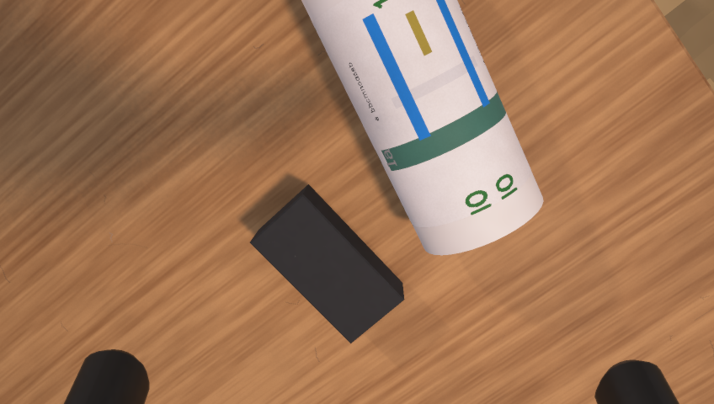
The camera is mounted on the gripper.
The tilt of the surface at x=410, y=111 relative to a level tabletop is 15 degrees.
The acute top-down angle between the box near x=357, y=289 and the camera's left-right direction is 47 degrees.
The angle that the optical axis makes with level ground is 76 degrees.
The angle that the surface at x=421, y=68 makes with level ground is 5 degrees.
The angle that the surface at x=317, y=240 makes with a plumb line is 90 degrees.
